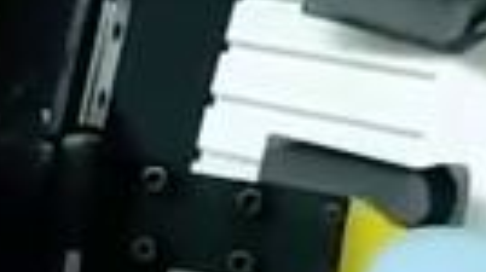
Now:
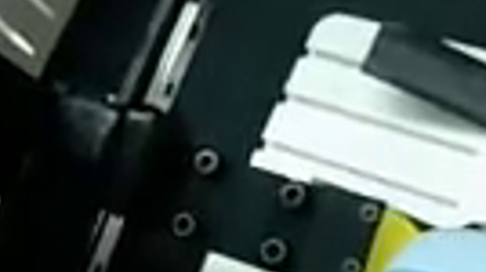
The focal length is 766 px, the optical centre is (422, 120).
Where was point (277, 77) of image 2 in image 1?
[217, 27]
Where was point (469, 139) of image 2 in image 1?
[425, 64]
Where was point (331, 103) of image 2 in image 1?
[277, 45]
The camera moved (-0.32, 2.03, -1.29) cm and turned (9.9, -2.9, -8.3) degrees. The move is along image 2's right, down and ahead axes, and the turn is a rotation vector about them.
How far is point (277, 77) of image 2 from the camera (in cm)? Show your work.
In image 1: (217, 27)
Lens distortion: too large to triangulate
Depth ≈ 30.3 cm
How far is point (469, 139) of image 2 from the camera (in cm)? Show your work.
In image 1: (425, 64)
Lens distortion: small
With the camera's turn undone = (425, 64) rotated by (-9.9, 2.9, 8.3) degrees = (462, 200)
Shift in y = 200 − 139 = 61 px
Pixels from centre = 200 − 120 = 80 px
Depth = (focal length × move down − pixels from centre × move ahead) / shift = (766 × 2.03 − 80 × (-1.29)) / 61 = (1554.98 − (-103.2)) / 61 = 1658.18 / 61 = 27.2 cm
